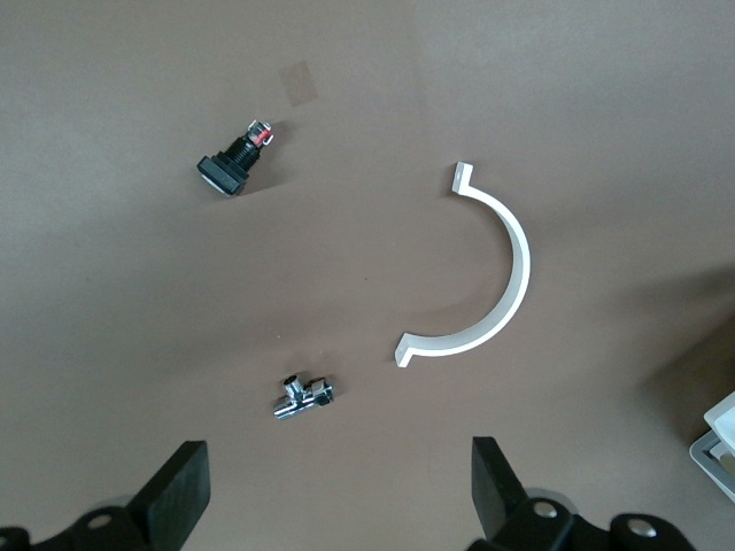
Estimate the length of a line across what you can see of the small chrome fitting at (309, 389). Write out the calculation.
Physical size: about 5.3 cm
Edges: (280, 399), (330, 383)
Size in the image = sqrt((330 - 280)^2 + (399 - 383)^2) = 52 px
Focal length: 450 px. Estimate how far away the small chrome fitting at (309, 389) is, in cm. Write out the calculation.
Depth = focal length * physical size / size in the image = 450 * 5.3 / 52 = 45.9 cm
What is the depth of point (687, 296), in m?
0.44
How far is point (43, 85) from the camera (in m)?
0.34
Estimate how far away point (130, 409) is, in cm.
43.5
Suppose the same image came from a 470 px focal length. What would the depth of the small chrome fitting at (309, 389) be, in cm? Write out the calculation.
Depth = focal length * physical size / size in the image = 470 * 5.3 / 52 = 47.9 cm
